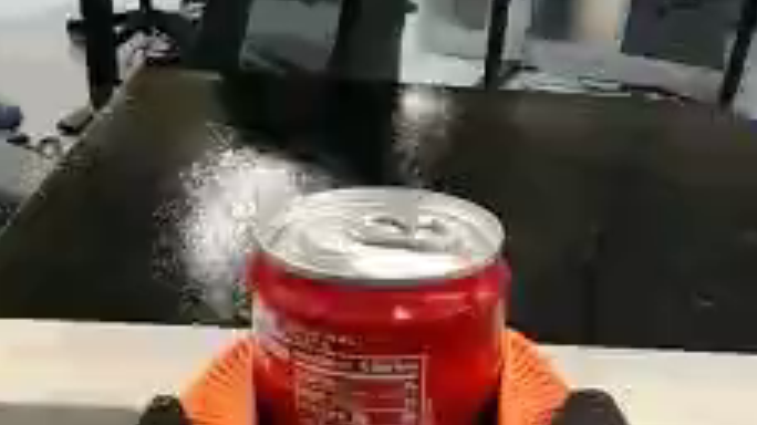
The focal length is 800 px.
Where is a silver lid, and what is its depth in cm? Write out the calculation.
Pixel: (343, 234)
Edges: (260, 237), (503, 237)
Apparent size = 503 − 260 = 243 px
Physical size ≈ 5.5 cm
Distance = focal length × physical size / apparent size = 800 × 5.5 / 243 = 18.1 cm
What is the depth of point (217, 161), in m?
0.470
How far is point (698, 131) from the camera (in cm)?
57.3
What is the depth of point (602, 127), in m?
0.569
